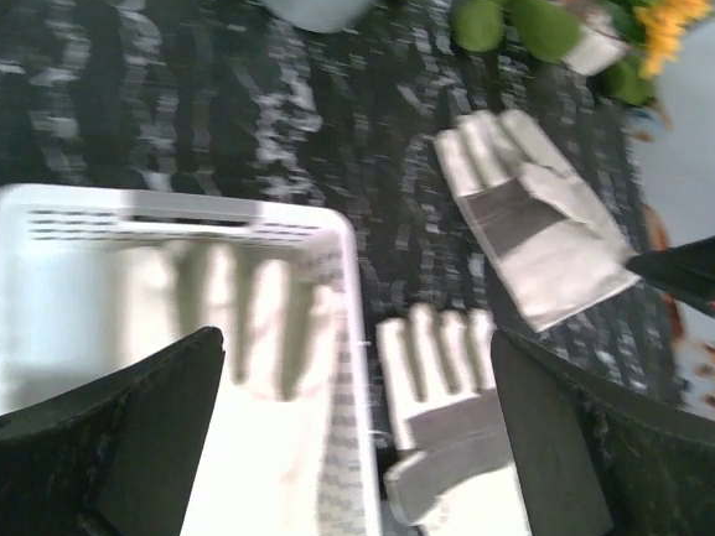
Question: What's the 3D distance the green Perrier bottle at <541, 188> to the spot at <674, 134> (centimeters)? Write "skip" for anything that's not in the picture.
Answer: skip

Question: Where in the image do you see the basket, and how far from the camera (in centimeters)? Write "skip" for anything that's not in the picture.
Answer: <343, 385>, 33.6 cm

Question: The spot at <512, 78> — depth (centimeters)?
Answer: Maybe 62.7 cm.

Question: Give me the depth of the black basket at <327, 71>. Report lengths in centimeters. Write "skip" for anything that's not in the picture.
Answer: skip

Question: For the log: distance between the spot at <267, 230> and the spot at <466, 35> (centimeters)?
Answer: Roughly 38.9 cm.

